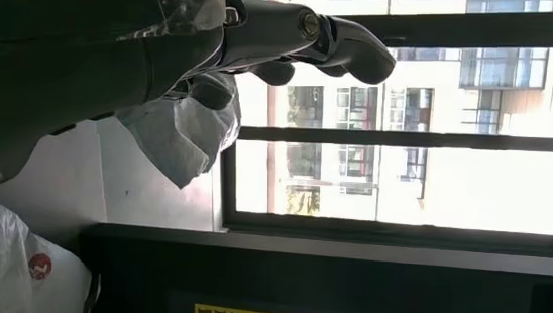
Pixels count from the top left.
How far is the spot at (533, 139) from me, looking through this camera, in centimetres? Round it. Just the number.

223

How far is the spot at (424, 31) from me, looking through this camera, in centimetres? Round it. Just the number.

228

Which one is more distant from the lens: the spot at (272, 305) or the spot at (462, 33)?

spot at (462, 33)

